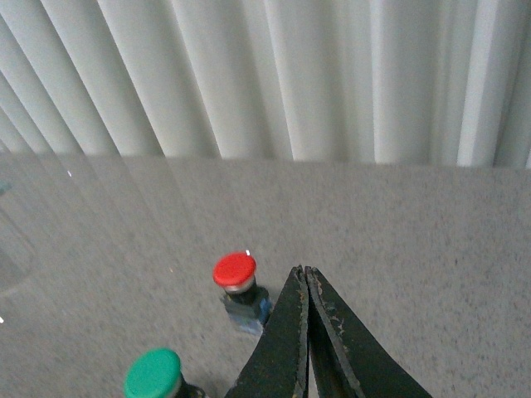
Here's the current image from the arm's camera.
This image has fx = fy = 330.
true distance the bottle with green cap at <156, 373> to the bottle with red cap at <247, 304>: 97 mm
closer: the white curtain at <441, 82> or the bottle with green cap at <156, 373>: the bottle with green cap
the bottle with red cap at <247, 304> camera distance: 293 mm
